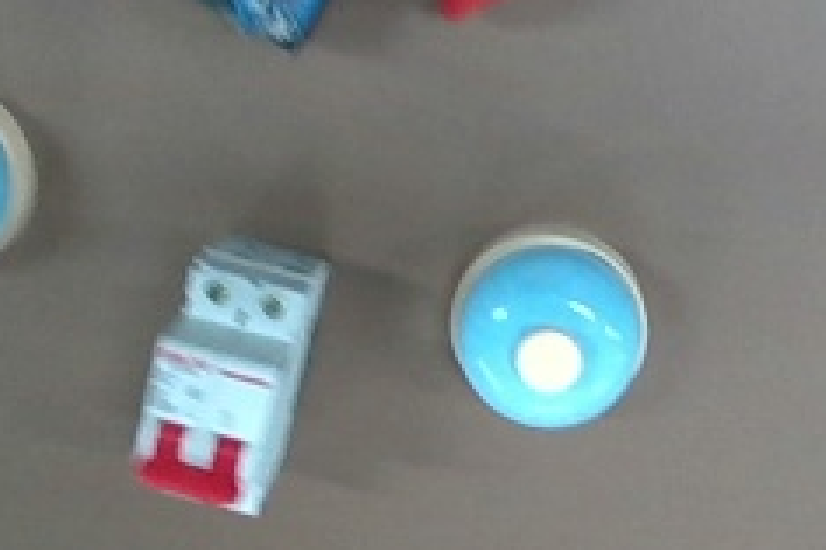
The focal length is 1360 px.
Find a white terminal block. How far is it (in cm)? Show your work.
Position in the image: (229, 362)
Opposite edges: (195, 499), (258, 244)
Size in pixels = √((258 - 195)² + (499 - 244)²) = 263 px
Physical size ≈ 8.0 cm
Depth = focal length × physical size / size in pixels = 1360 × 8.0 / 263 = 41.4 cm
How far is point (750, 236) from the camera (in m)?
0.444
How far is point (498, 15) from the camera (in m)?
0.431
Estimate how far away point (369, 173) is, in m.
0.444
